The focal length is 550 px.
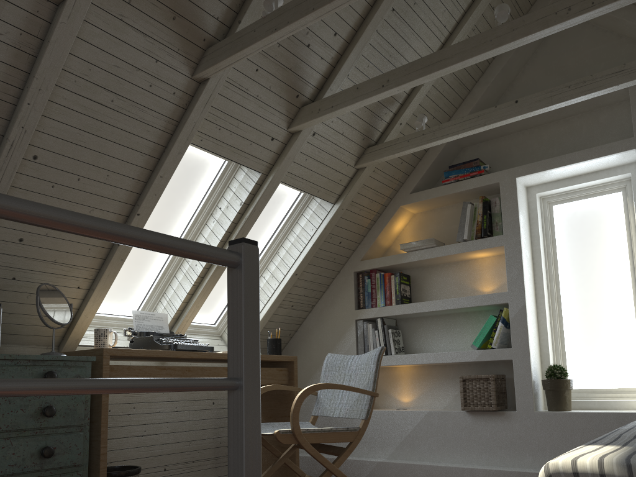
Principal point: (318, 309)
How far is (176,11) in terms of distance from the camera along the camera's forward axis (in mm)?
2019

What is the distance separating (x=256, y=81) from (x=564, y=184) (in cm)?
188

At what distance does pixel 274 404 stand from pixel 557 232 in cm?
203

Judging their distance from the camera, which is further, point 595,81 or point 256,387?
point 595,81

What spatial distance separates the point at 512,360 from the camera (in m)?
3.16

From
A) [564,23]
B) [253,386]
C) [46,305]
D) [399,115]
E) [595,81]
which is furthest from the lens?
[399,115]

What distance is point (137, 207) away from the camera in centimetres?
245

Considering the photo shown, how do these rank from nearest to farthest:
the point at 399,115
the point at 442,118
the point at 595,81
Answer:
the point at 595,81 → the point at 399,115 → the point at 442,118

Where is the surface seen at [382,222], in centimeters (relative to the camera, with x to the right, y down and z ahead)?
(43, -59, 365)

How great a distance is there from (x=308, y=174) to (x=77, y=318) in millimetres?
1412

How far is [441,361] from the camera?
3301 millimetres

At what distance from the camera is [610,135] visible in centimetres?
304

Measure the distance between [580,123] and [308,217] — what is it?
5.46ft

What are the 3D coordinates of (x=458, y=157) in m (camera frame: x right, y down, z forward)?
(0.92, -1.00, 3.58)

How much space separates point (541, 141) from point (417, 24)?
3.54ft

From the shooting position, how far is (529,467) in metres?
2.94

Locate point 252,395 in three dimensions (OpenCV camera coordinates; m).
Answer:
(-0.09, 0.12, 0.73)

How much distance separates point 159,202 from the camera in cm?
286

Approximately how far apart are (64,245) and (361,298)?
1943 mm

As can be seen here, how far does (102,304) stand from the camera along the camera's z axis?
10.1ft

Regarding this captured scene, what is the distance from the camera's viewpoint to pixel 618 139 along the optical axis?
3016 mm

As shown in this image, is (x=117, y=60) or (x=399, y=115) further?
(x=399, y=115)

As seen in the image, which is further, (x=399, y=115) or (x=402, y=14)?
(x=399, y=115)
